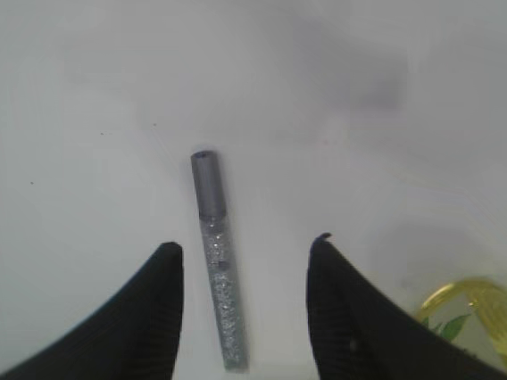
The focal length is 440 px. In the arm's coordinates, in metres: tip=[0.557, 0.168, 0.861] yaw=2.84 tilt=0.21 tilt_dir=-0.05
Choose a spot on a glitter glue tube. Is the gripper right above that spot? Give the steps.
Glitter glue tube: at (222, 273)
Going straight down, the gripper lands at: (283, 144)
Error right in the picture: about -0.025 m
Error up in the picture: about -0.067 m
Picture right, in the arm's axes = (cos(yaw), sin(yaw)) = (cos(2.84), sin(2.84)) = (-0.955, 0.297)
Picture up, in the arm's axes = (-sin(yaw), cos(yaw)) = (-0.297, -0.955)
Move = error right * picture right + error up * picture up = -0.025 * (-0.955, 0.297) + (-0.067) * (-0.297, -0.955) = (0.044, 0.057) m
Goal = tip + move = (0.557, 0.168) + (0.044, 0.057) = (0.601, 0.225) m
Distance to move = sqrt(0.044^2 + 0.057^2) = 0.072 m
Lined up (within 0.02 m)? 0.072 >= 0.02, so no
